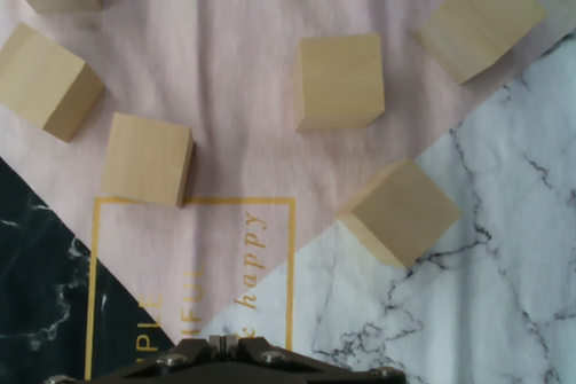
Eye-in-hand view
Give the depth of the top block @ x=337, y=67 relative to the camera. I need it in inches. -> The top block @ x=337, y=67 appears at a camera distance of 15.3 in.
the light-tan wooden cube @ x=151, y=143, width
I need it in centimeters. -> The light-tan wooden cube @ x=151, y=143 has a width of 6.1 cm.
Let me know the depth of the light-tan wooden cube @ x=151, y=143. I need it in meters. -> From where the picture was taken, the light-tan wooden cube @ x=151, y=143 is about 0.384 m away.
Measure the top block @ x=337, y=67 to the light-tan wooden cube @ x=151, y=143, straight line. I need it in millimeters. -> The direct distance between the top block @ x=337, y=67 and the light-tan wooden cube @ x=151, y=143 works out to 150 mm.
